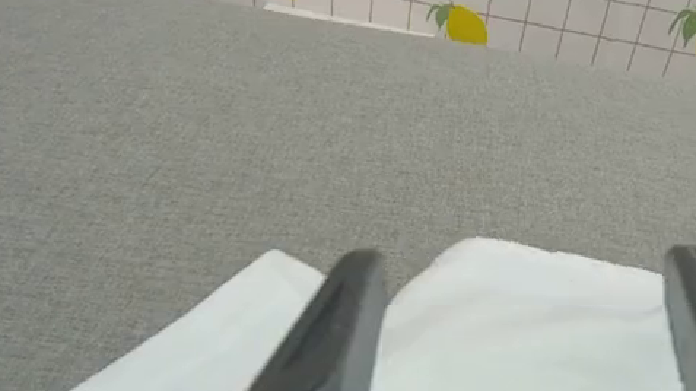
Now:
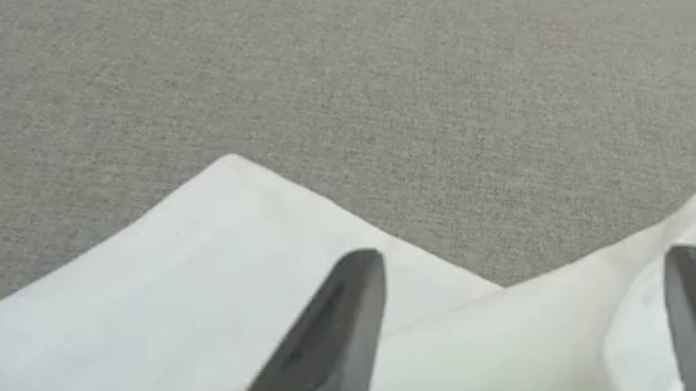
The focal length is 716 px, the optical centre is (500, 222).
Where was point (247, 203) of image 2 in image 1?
[285, 294]
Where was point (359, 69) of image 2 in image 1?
[383, 167]
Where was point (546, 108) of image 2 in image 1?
[552, 201]
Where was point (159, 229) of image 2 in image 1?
[208, 319]
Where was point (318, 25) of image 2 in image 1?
[346, 126]
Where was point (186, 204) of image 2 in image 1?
[231, 296]
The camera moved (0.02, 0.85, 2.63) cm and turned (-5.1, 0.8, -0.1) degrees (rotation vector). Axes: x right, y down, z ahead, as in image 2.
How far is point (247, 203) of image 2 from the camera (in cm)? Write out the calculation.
In image 1: (285, 294)
Lens distortion: small
Without the rotation = (285, 294) rotated by (5.1, -0.8, 0.1) degrees = (275, 230)
Shift in x = 275 - 247 = 28 px
Pixels from centre = 275 - 500 = -225 px
Depth = (focal length · move right - pixels from centre · move ahead) / shift = (716 · 0.02 - (-225) · 2.63) / 28 = (14.32 - (-591.75)) / 28 = 606.07 / 28 = 21.6 cm
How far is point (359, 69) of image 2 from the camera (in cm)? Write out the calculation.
In image 1: (383, 167)
Lens distortion: small
Without the rotation = (383, 167) rotated by (5.1, -0.8, 0.1) degrees = (372, 102)
Shift in y = 102 - 69 = 33 px
Pixels from centre = 102 - 222 = -120 px
Depth = (focal length · move down - pixels from centre · move ahead) / shift = (716 · 0.85 - (-120) · 2.63) / 33 = (608.6 - (-315.6)) / 33 = 924.2 / 33 = 28.0 cm
